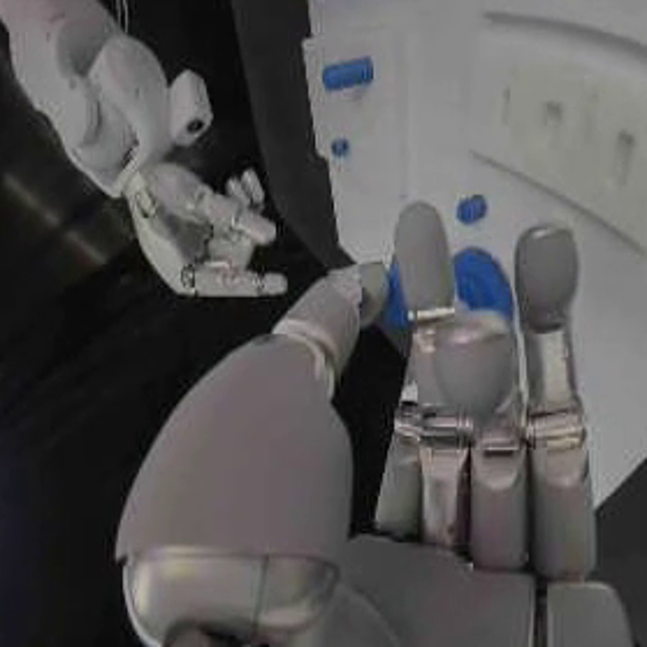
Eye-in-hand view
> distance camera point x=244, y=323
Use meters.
1.059
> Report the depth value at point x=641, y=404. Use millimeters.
112
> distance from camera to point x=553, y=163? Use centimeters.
12.1
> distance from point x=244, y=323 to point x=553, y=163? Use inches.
39.9
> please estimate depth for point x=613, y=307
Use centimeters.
11.8
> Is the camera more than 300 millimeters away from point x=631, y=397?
No.
